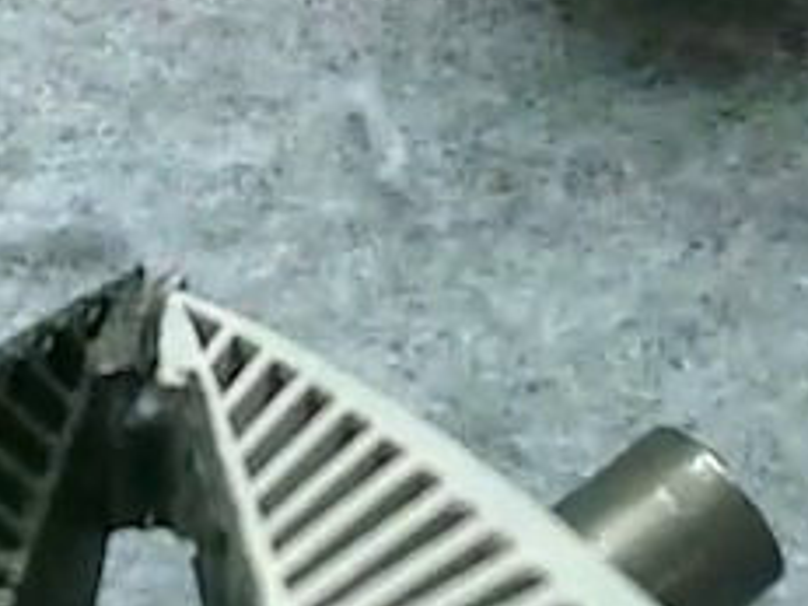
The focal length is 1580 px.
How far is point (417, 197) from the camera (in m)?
0.177
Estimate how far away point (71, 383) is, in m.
0.121
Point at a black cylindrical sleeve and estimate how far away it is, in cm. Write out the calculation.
Position in the image: (680, 523)
Endpoints: (613, 461), (751, 600)
Span in pixels = sqrt((751 - 613)^2 + (600 - 461)^2) = 196 px
True span ≈ 1.7 cm
Depth = focal length * true span / span in pixels = 1580 * 1.7 / 196 = 13.7 cm
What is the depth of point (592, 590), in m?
0.093
